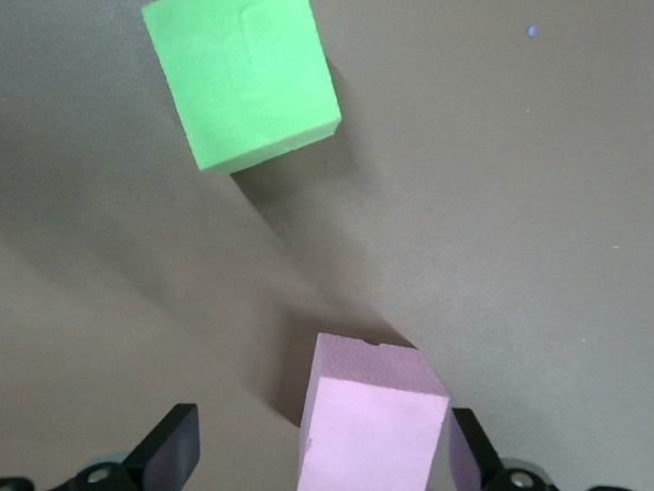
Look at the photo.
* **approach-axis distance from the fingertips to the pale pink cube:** 2.4 cm.
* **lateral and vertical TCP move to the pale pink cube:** 2.1 cm right; 0.0 cm up.
